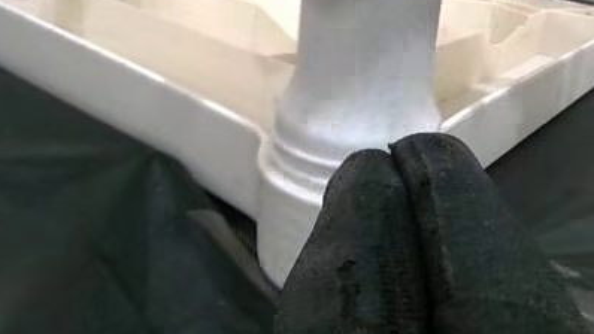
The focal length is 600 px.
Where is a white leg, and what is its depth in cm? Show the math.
Pixel: (360, 91)
Edges: (296, 72), (434, 99)
Size in the image = sqrt((434 - 296)^2 + (99 - 72)^2) = 141 px
Real size: about 3.8 cm
Depth = focal length * real size / size in the image = 600 * 3.8 / 141 = 16.2 cm
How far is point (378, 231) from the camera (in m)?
0.070
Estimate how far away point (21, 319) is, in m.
0.150
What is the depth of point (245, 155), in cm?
19.5
